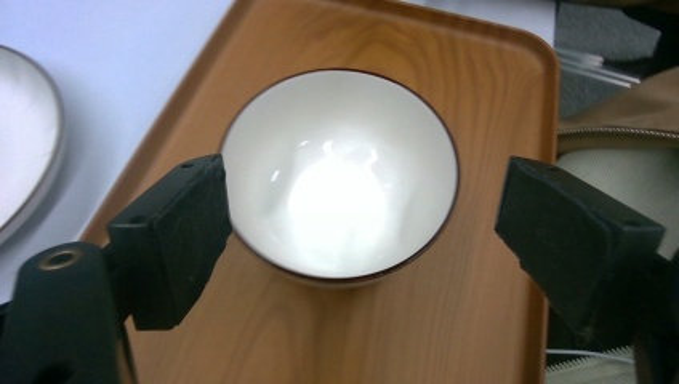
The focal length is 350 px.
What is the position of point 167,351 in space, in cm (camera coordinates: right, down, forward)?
(-9.4, 8.7, 18.8)

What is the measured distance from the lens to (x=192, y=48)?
0.28m

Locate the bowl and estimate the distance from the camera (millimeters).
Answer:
(340, 172), 204 millimeters

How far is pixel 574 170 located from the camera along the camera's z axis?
0.27m

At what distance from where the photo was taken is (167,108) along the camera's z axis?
24.2 centimetres

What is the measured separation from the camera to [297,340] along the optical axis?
0.19 meters

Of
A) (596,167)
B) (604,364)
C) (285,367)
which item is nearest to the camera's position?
(285,367)

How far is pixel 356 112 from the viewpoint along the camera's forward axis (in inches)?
7.75

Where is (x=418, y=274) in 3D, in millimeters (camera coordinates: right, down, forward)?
(47, 49, 206)

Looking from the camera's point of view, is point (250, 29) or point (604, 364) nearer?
point (604, 364)

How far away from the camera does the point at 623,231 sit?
0.07 metres

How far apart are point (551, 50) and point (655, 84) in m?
0.09

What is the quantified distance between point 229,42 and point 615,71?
1355 millimetres

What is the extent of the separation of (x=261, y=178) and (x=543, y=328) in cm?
17.3

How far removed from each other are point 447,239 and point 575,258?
0.466ft

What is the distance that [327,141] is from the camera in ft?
0.67

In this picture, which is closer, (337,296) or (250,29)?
(337,296)

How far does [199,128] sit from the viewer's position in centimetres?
24.9
